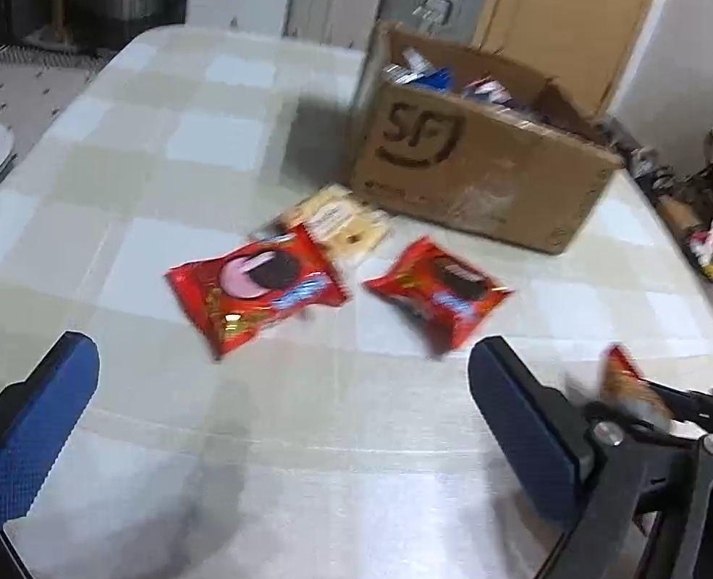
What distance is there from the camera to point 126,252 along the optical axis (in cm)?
26.3

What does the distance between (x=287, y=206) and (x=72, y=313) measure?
7.03 inches

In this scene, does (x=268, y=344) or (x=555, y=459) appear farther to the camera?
(x=268, y=344)

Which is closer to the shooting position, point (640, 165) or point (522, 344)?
point (522, 344)

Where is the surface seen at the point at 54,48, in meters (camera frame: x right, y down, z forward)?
(-1.143, -0.891, 1.225)

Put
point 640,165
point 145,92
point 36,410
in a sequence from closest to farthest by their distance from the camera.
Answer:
point 36,410, point 145,92, point 640,165

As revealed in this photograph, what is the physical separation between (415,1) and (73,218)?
1416 millimetres

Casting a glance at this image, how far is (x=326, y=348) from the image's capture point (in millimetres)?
265

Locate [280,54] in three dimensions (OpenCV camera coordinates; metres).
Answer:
(-0.093, -0.303, 0.514)

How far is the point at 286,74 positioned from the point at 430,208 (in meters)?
0.270

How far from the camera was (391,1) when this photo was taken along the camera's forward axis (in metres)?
1.272

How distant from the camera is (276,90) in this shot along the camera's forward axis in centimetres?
44.7

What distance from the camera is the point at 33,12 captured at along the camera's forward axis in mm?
1157

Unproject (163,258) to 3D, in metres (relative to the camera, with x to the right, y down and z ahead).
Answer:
(-0.125, -0.018, 0.269)

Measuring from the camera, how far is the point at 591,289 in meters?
0.372

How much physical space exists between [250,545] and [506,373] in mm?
155

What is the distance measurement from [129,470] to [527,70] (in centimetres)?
47.5

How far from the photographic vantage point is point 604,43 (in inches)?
72.21

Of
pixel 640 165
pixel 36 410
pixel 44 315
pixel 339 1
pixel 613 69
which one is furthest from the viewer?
pixel 613 69

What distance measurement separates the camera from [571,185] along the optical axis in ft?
1.045

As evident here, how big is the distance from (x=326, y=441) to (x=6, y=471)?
0.183m

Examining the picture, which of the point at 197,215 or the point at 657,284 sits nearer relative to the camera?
the point at 197,215

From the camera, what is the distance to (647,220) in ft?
1.628
